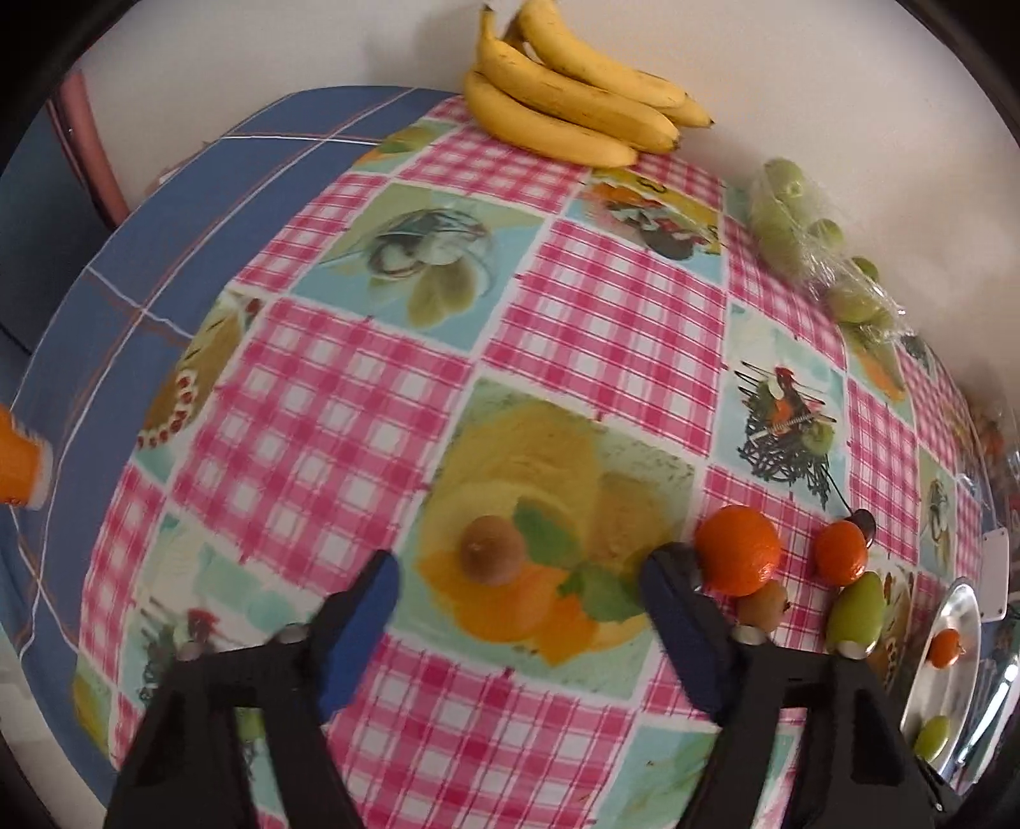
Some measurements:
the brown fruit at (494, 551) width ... 2.4 cm
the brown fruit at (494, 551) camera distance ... 13.2 cm
